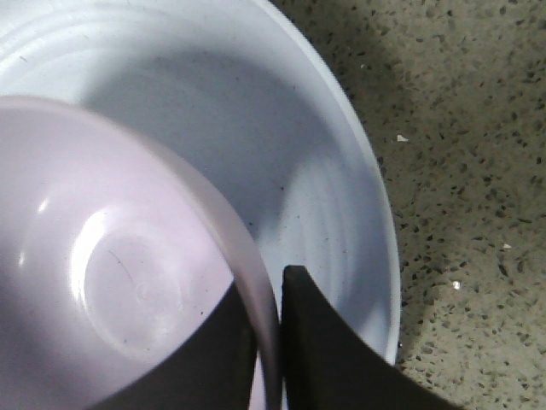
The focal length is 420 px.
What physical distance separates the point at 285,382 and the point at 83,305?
0.098m

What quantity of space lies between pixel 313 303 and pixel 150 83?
0.094 m

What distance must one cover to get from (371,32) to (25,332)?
156mm

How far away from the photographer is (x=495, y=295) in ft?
0.409

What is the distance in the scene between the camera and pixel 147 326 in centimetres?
15.0

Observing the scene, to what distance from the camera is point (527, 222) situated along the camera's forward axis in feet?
0.398

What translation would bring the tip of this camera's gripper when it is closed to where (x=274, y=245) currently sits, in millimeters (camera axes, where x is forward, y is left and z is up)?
(19, -1, 12)

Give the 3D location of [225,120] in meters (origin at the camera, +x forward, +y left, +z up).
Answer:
(0.139, 0.015, 0.024)

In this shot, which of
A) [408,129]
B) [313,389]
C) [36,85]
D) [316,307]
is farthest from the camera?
[36,85]

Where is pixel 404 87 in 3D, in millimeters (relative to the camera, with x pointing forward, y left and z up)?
(127, -40, 31)

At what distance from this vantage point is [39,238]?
0.153 m

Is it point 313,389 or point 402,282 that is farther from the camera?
point 402,282

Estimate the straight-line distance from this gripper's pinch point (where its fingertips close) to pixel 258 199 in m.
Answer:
0.034

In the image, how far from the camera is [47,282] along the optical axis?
15.5 centimetres

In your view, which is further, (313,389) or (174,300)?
(174,300)

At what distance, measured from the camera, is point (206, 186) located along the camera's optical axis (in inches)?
3.94

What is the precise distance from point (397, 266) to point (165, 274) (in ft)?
0.260

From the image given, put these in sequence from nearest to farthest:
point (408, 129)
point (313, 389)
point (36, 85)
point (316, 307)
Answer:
point (313, 389), point (316, 307), point (408, 129), point (36, 85)

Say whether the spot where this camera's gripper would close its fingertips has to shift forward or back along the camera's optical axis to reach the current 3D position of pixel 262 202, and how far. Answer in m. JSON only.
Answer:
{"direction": "forward", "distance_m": 0.020}

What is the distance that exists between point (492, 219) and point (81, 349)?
147 mm

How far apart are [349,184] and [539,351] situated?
0.074m

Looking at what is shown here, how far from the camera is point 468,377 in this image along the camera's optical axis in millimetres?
131

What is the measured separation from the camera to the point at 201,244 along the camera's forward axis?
0.455 ft

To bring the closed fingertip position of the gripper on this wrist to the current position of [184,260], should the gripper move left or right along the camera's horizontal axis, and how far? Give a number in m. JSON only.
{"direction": "left", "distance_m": 0.030}

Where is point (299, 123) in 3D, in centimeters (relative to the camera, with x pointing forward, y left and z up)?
(12.9, -0.8, 2.1)

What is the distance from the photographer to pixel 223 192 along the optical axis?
0.479ft

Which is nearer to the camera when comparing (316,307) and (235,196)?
(316,307)
